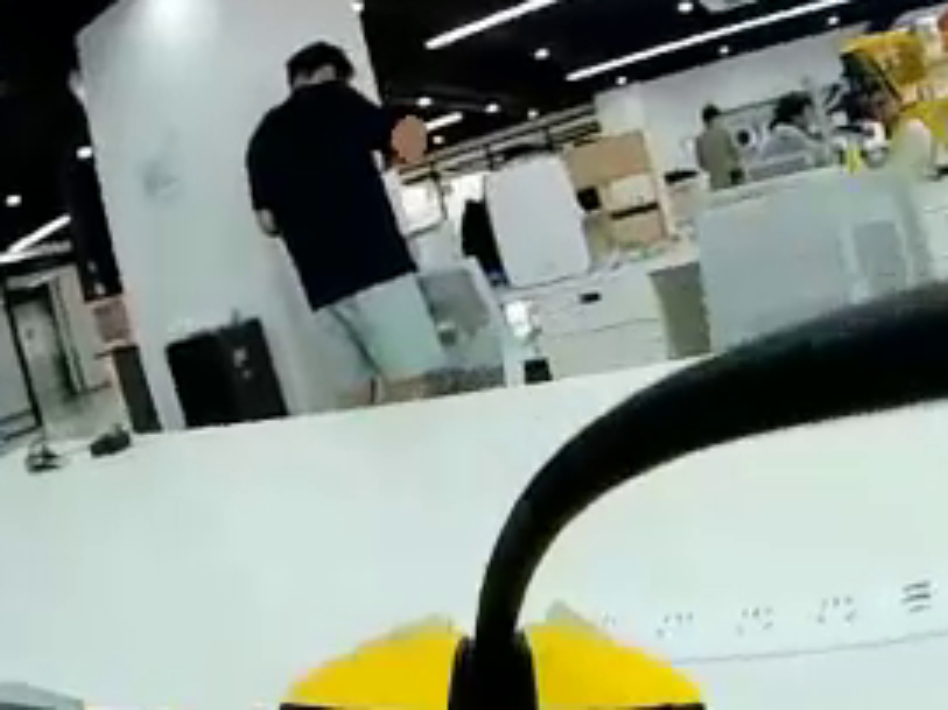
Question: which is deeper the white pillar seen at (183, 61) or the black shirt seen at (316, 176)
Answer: The white pillar is further.

